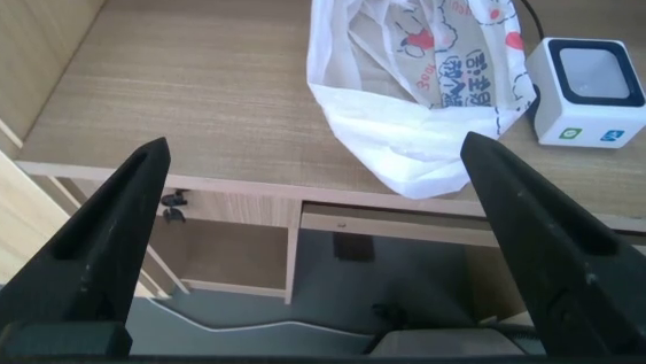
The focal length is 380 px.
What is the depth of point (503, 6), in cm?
43.4
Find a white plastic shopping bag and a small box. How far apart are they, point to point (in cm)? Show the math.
White plastic shopping bag: pixel (418, 77), depth ≈ 49.1 cm
Small box: pixel (591, 111), depth ≈ 39.6 cm
Gap in the image plane ≈ 15.9 cm
Depth gap = 49.1 - 39.6 = 9.5 cm
Straight-line distance = √(gap in the image plane² + depth gap²) = √(15.9² + 9.5²) = 18.5 cm
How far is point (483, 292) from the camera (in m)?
0.986
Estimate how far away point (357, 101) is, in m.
0.352
